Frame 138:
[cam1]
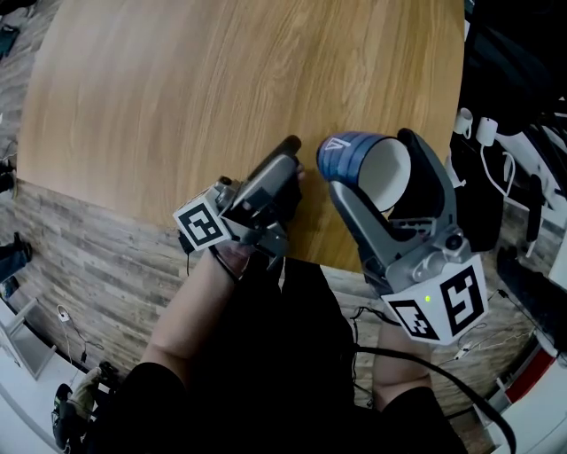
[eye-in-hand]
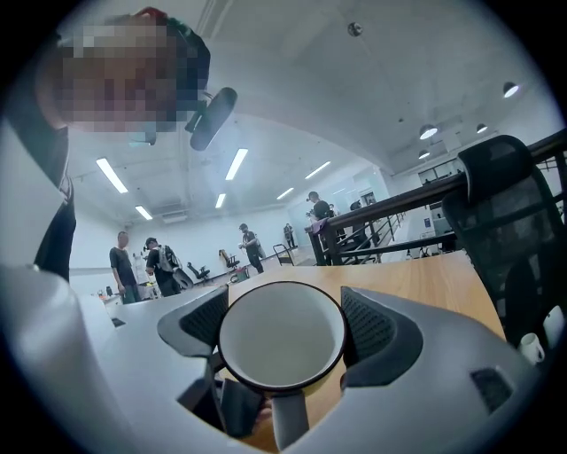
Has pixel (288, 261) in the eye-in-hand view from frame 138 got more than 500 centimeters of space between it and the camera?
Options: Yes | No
No
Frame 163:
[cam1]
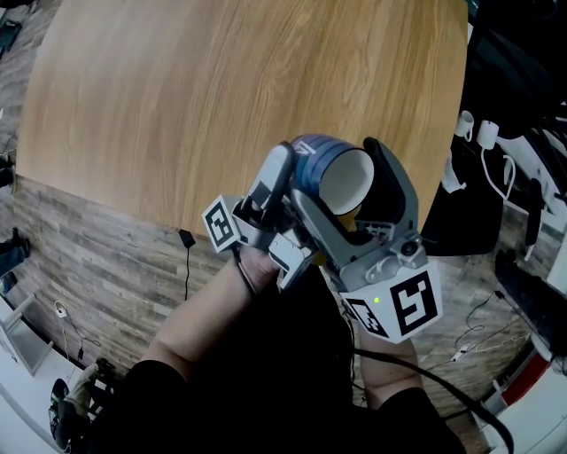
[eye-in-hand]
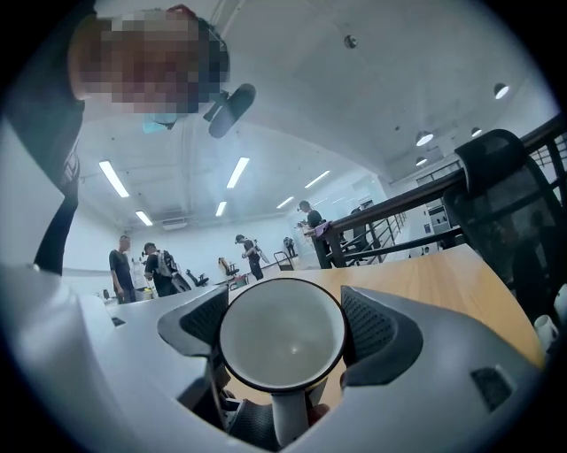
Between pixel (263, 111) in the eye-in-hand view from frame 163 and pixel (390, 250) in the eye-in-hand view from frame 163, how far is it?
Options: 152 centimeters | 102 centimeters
152 centimeters
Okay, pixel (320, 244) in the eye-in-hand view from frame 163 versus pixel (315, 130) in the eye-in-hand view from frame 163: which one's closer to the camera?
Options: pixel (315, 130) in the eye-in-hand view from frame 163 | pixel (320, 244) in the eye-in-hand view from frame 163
pixel (320, 244) in the eye-in-hand view from frame 163
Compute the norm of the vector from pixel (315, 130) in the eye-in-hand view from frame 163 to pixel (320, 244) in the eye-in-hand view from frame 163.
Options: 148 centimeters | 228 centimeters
148 centimeters
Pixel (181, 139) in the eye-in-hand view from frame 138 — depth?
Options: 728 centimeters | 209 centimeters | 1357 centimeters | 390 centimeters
209 centimeters
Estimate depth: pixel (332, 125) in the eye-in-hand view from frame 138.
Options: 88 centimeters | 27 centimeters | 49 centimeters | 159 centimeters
159 centimeters
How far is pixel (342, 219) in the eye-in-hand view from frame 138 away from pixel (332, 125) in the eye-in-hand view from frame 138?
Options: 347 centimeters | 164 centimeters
164 centimeters
